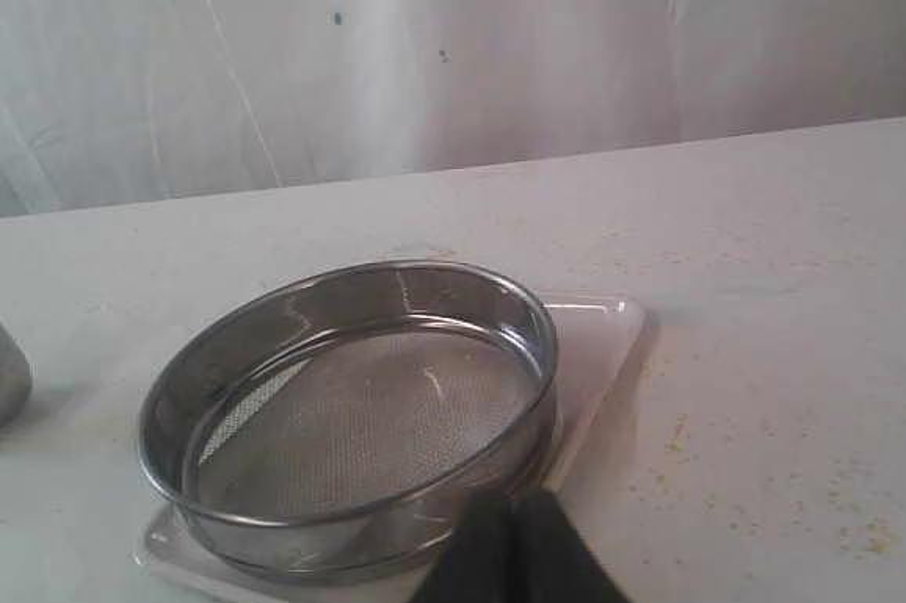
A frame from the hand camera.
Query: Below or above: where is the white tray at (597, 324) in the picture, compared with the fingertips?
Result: above
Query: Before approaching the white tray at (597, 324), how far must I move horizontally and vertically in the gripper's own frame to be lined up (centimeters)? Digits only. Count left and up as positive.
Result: -6.2, -7.9
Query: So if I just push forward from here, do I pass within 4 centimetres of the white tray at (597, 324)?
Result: nope
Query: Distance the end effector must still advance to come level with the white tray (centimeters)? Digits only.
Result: 34.0
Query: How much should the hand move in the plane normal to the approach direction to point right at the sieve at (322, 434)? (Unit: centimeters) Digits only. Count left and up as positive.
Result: 9.6, -12.1
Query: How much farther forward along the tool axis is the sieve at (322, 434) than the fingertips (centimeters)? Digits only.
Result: 28.0
